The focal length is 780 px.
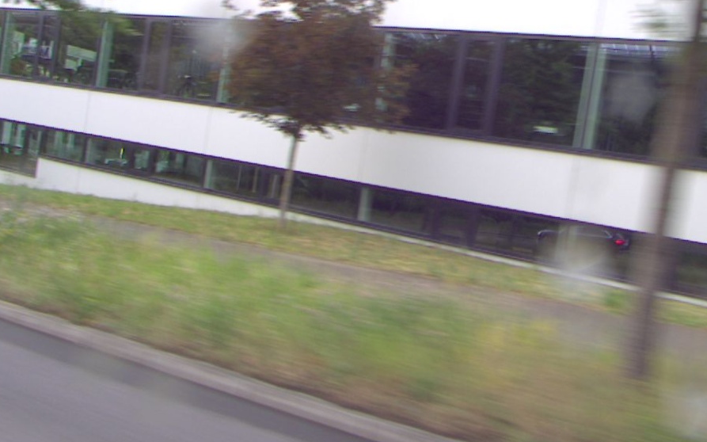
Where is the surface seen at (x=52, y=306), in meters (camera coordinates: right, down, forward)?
(-2.85, 0.79, 7.88)

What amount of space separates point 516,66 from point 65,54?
26.4 m

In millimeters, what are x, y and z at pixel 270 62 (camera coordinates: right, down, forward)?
(-1740, -3294, 17160)

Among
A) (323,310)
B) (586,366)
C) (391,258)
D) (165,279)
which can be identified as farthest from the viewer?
(391,258)

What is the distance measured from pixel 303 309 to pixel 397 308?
2.82 ft

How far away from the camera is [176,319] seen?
7.00 metres

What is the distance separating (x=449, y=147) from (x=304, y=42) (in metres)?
4.39

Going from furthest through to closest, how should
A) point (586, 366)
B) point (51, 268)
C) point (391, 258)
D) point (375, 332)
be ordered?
point (391, 258)
point (51, 268)
point (586, 366)
point (375, 332)

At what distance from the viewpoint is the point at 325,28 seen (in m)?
15.7

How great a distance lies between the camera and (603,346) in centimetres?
743

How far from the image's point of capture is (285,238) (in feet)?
55.9

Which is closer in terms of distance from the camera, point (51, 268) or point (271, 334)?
point (271, 334)

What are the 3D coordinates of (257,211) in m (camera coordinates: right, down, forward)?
(-2.72, -0.25, 23.15)

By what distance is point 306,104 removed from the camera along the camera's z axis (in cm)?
1660

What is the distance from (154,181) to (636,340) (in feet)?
72.1

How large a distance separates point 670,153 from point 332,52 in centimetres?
1323

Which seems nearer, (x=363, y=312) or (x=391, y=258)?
(x=363, y=312)

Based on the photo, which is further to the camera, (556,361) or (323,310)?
(323,310)

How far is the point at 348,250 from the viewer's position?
15.3 metres

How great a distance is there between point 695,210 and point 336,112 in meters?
7.93

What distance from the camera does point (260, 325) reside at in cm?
685

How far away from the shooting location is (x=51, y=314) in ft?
25.7

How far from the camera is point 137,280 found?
925 cm
